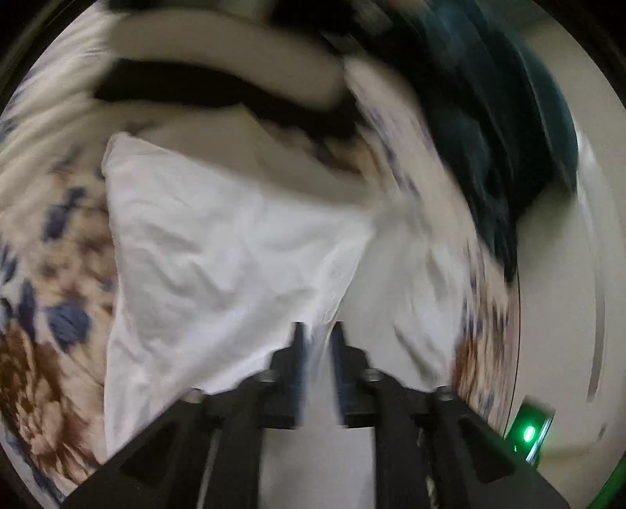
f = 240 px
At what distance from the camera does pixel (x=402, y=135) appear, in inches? Depth: 13.3 in.
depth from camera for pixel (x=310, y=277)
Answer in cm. Somewhere near 21.7 cm.
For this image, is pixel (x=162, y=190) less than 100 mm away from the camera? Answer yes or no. No
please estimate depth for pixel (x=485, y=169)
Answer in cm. 36.5 cm from the camera.
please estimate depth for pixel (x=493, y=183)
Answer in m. Depth: 0.376 m.
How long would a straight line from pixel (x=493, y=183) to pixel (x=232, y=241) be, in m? ~0.505 m
